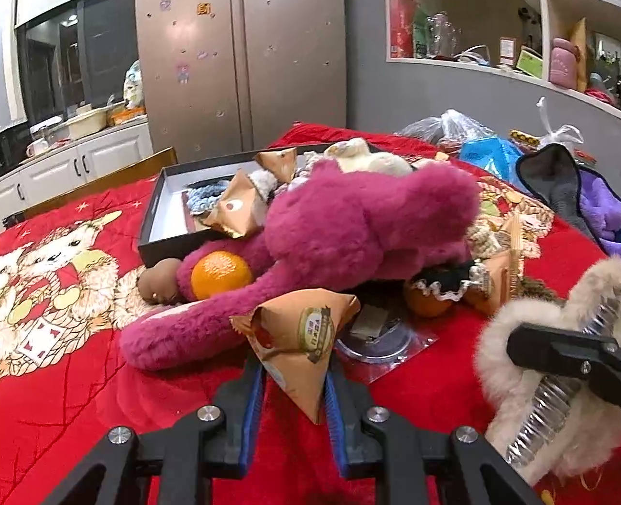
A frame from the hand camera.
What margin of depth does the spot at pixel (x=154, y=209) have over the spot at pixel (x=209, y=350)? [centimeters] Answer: approx. 13.8 centimeters
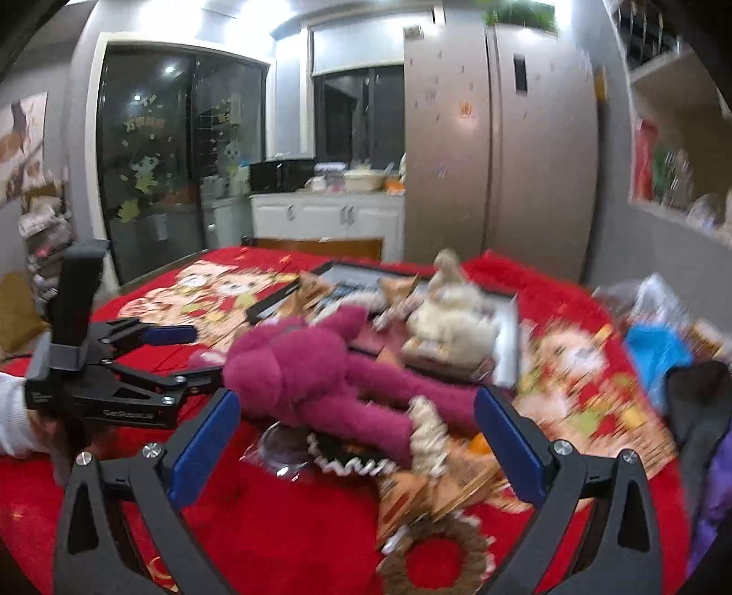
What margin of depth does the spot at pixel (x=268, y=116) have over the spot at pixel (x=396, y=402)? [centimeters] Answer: approx. 185.3 centimeters
